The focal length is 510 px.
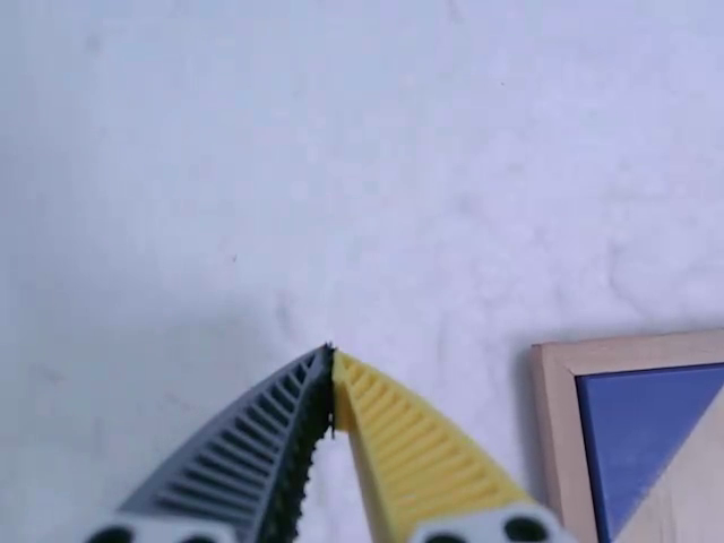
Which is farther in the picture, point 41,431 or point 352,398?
point 41,431

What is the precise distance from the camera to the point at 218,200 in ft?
0.550

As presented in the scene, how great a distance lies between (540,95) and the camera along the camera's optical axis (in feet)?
0.581

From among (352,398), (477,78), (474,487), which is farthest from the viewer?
(477,78)

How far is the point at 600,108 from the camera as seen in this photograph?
17.7 centimetres

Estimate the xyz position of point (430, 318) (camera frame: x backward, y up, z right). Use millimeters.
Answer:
(-163, -15, 22)

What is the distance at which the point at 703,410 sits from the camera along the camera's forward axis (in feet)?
0.515

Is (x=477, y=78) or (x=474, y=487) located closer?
(x=474, y=487)

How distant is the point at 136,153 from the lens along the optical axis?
0.169 m

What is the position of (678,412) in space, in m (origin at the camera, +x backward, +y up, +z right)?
(-0.155, -0.043, 0.096)

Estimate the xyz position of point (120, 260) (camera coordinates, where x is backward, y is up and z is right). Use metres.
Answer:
(-0.163, 0.003, -0.077)

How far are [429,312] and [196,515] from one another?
4.00 inches

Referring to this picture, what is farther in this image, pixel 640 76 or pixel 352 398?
pixel 640 76

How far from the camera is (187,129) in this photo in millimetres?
171

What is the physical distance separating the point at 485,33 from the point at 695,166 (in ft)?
0.279

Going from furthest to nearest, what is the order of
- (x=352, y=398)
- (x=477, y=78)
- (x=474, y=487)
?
(x=477, y=78) > (x=352, y=398) > (x=474, y=487)

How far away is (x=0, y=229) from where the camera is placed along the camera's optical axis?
0.537 feet

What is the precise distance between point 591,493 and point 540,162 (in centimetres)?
10.5

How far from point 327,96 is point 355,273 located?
6.2cm

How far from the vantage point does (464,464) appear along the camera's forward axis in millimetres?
87

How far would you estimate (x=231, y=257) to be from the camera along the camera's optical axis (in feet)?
0.540

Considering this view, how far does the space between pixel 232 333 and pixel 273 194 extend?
0.047 meters

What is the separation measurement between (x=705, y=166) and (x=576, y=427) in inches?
3.94
